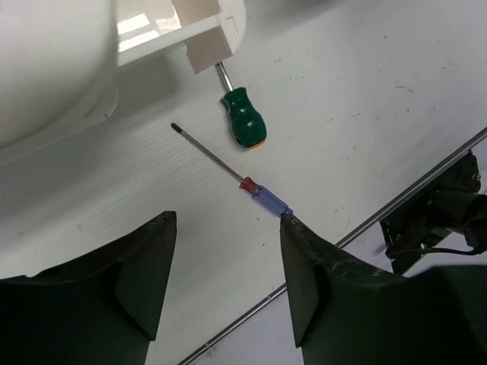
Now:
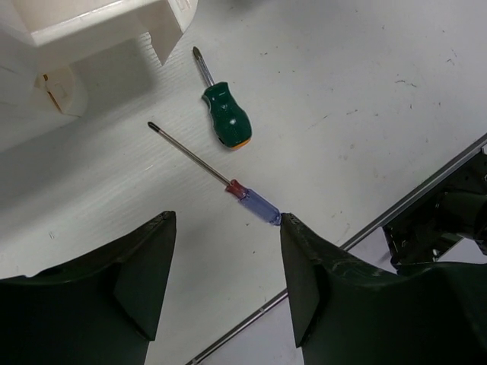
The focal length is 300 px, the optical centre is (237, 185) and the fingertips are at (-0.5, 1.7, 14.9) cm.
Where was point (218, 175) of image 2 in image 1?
[233, 172]
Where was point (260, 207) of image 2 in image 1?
[271, 203]
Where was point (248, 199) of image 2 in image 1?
[261, 195]
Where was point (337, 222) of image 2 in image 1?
[339, 217]
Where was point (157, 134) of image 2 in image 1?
[179, 134]
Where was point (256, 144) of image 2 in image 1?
[269, 145]
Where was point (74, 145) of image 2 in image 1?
[103, 144]
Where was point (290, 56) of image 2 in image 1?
[301, 63]
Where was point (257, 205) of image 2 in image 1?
[268, 201]
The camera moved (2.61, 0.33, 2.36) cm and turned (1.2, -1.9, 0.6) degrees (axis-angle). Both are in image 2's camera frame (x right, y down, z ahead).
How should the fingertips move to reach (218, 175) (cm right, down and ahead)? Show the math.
In image 1: (233, 172)
Lens distortion: small
Without the rotation = (233, 172) rotated by (-1.2, 1.9, -0.6) degrees = (243, 178)
Parallax in x = 243 - 218 = 25 px
Pixels from centre = 243 - 237 = 6 px
Depth = (focal length · move right - pixels from centre · move ahead) / parallax = (300 · 2.61 - 6 · 2.36) / 25 = (783 - 14.16) / 25 = 768.84 / 25 = 30.8 cm
Right of the camera = (x - centre x) · depth / focal length = (218 - 237) · 30.8 / 300 = -2.0 cm
Down from the camera = (y - centre y) · depth / focal length = (175 - 185) · 30.8 / 300 = -1.0 cm
From the fingertips = (right, down, depth) - fingertips = (-2.0, -1.0, 30.8) - (-0.5, 1.7, 14.9) = (-1.5, -2.7, 15.9) cm
Would the fingertips close on that exact spot? no
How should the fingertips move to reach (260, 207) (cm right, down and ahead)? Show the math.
In image 1: (271, 203)
Lens distortion: small
Without the rotation = (271, 203) rotated by (-1.2, 1.9, -0.6) degrees = (281, 209)
Parallax in x = 281 - 260 = 21 px
Pixels from centre = 281 - 237 = 44 px
Depth = (focal length · move right - pixels from centre · move ahead) / parallax = (300 · 2.61 - 44 · 2.36) / 21 = (783 - 103.84) / 21 = 679.16 / 21 = 32.3 cm
Right of the camera = (x - centre x) · depth / focal length = (260 - 237) · 32.3 / 300 = 2.5 cm
Down from the camera = (y - centre y) · depth / focal length = (207 - 185) · 32.3 / 300 = 2.4 cm
From the fingertips = (right, down, depth) - fingertips = (2.5, 2.4, 32.3) - (-0.5, 1.7, 14.9) = (3.0, 0.7, 17.4) cm
Would the fingertips close on that exact spot? no
